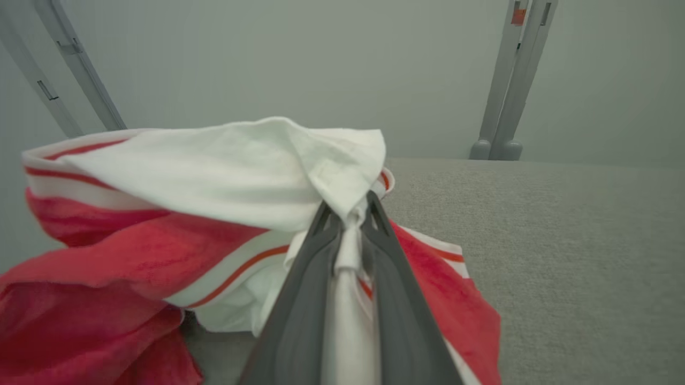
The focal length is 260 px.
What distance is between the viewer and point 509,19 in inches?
17.41

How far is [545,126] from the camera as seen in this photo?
0.537 meters

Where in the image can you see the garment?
[134,240]

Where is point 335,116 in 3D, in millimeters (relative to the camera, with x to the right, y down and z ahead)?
(-15, -160, 611)

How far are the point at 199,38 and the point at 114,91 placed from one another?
1.087 ft

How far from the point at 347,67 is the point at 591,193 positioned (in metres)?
0.452

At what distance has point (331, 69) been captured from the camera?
0.549 metres

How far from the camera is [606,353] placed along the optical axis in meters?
0.133

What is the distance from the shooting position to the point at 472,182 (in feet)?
0.881

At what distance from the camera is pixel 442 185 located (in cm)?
26.7

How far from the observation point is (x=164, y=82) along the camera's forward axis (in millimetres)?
639

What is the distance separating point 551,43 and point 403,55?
0.847 ft

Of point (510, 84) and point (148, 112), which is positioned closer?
point (510, 84)

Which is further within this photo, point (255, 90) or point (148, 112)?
point (148, 112)

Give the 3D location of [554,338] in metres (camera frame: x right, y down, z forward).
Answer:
(0.119, 0.087, 0.143)

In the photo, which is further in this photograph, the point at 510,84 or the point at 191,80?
the point at 191,80

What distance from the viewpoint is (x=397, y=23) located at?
47.7 centimetres

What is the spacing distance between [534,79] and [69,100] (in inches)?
43.97
